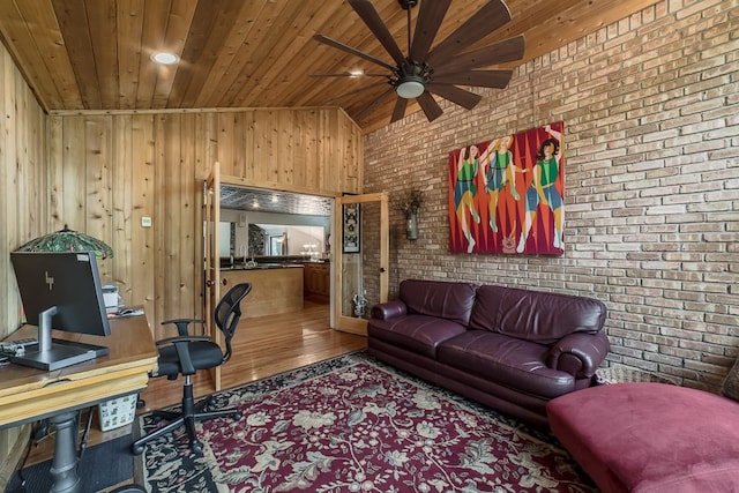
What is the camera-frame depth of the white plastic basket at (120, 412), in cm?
227.7
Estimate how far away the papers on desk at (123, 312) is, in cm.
250.4
